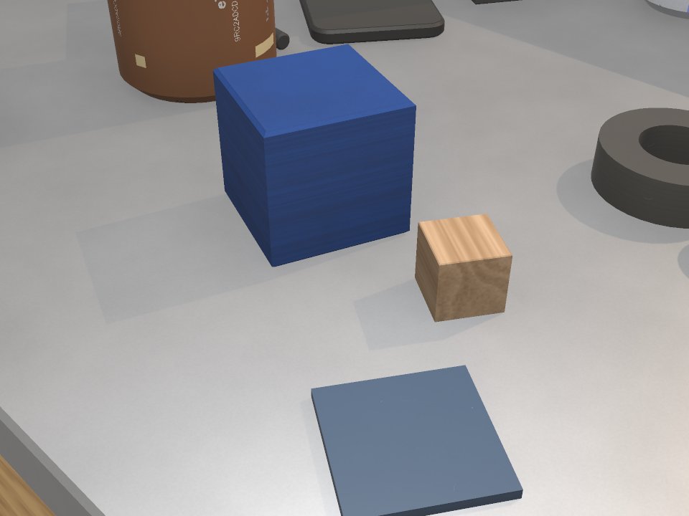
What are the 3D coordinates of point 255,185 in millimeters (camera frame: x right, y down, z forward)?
(-31, -25, 305)

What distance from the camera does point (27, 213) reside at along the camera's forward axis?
34.2cm

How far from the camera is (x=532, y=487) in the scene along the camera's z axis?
23.7cm

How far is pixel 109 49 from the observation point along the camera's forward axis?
46.8 cm

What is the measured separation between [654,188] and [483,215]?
77mm

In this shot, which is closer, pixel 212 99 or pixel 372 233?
pixel 372 233

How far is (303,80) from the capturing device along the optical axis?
0.311 metres

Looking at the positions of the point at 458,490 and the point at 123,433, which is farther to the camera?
the point at 123,433

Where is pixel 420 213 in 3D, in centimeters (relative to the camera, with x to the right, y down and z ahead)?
(3.0, -1.7, 34.2)

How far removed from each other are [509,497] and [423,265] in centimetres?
8.9

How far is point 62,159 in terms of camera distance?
1.233 feet

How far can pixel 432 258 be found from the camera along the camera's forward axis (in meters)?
0.283

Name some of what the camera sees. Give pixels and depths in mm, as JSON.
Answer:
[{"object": "cube", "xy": [462, 267], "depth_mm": 278}, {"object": "tile", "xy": [413, 445], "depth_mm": 244}]

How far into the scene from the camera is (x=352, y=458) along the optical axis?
24.0 cm

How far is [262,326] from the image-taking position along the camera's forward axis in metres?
0.289

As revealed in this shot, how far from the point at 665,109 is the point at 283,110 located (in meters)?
0.176

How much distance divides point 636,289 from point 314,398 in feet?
0.406
